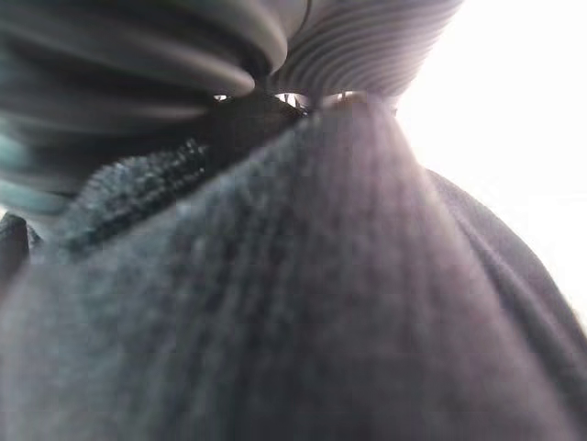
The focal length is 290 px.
Report the depth value at the spot at (317,361). Answer in meters. Roughly is fine. Digits only.
0.03
Not the pixel distance, the real one: how far is the spot at (335,332) from the spot at (118,207) (meters)? Roughly is fine. Digits only.
0.03
I'd like the distance from the camera to the spot at (52,46). Answer in meters. Roughly is fine. Digits only.
0.04
At what distance from the camera does the spot at (290,380) appear (meters)? Roughly is fine. Digits only.
0.04
Checking: how far is the spot at (118,207) from my camera right now (meters)? Roughly is fine. Digits only.
0.04
Next, the distance between the spot at (317,361) and the spot at (491,407). Answer in meters. Roughly is fine. Digits only.
0.02
distance from the spot at (290,380) to the spot at (313,415) (meters)? Roughly is fine. Digits only.
0.01
Say the depth of the spot at (335,332). Answer in meters. Roughly is fine. Digits only.
0.04
